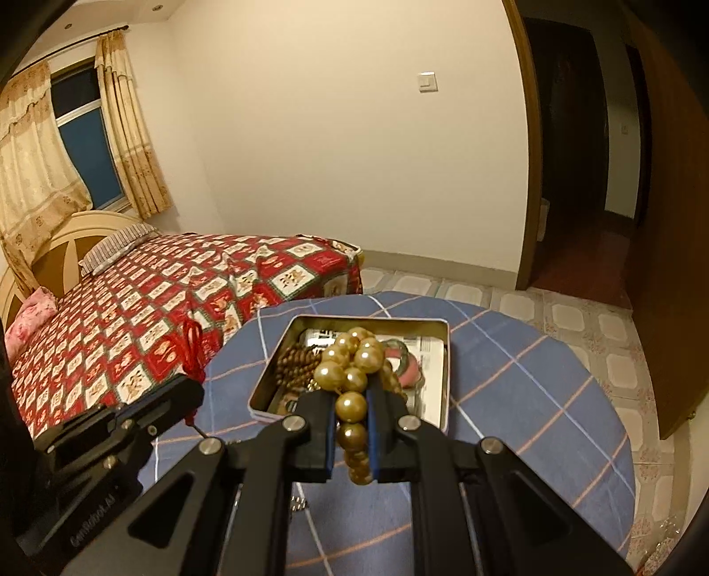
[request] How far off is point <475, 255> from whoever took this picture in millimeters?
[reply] I'd say 1319 mm.
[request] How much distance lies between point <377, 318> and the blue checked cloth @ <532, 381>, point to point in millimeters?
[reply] My estimate is 205 mm.
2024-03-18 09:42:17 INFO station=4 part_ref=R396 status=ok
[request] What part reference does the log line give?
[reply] R396
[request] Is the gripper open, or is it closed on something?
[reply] The gripper is closed on a strand of gold beads.
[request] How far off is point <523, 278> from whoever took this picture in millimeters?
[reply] The camera is 1229 mm from point <523, 278>.
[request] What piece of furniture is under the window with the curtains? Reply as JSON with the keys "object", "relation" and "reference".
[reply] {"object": "bed", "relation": "under", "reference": "window"}
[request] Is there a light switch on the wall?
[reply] Yes, there is a light switch on the wall.
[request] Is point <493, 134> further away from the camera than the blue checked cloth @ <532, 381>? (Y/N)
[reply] Y
